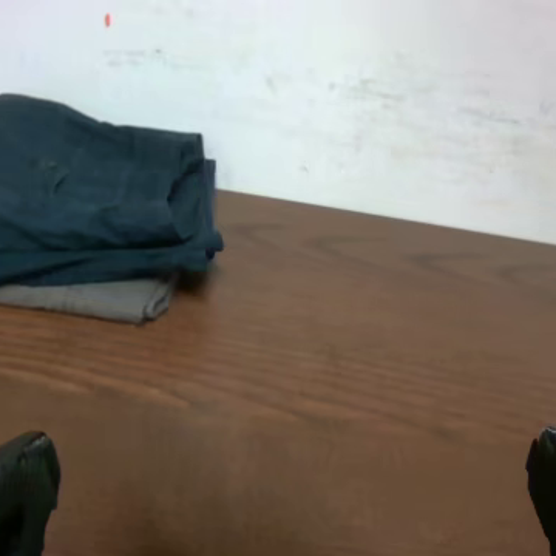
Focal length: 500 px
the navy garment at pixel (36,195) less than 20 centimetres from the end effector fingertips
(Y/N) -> N
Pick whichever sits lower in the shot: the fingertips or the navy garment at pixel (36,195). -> the fingertips
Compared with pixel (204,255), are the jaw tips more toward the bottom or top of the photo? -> bottom
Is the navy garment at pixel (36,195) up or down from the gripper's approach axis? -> down
